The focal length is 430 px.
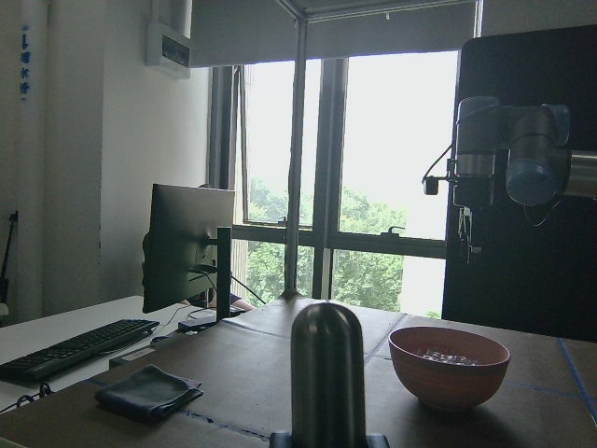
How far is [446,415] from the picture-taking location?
0.688 metres

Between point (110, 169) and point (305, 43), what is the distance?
54.19 inches

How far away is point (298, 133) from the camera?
141.6cm

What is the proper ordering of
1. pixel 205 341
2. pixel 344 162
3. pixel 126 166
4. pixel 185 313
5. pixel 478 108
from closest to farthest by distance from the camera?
pixel 478 108, pixel 205 341, pixel 185 313, pixel 126 166, pixel 344 162

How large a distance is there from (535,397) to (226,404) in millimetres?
545

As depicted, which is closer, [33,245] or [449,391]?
[449,391]

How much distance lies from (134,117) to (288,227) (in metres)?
1.444

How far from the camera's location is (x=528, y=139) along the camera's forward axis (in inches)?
29.81

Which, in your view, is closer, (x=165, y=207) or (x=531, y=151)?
(x=531, y=151)

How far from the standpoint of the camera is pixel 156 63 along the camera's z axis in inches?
96.93

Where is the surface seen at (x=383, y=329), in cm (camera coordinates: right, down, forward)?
(22.2, 27.0, 113.6)

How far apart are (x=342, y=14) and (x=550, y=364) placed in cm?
113.6

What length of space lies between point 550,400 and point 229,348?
2.044 ft

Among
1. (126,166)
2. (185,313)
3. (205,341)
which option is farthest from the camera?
(126,166)

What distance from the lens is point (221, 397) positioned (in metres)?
0.712

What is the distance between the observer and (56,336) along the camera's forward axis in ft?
4.088

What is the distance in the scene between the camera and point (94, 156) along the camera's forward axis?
2235mm

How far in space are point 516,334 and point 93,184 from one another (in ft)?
6.694

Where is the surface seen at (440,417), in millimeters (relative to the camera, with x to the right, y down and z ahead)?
(222, 300, 680)

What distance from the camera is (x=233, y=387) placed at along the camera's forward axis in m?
0.750

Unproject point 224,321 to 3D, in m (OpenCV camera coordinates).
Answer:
(-0.195, 0.248, 1.135)

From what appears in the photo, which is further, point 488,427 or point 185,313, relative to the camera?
point 185,313

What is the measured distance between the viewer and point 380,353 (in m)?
0.956
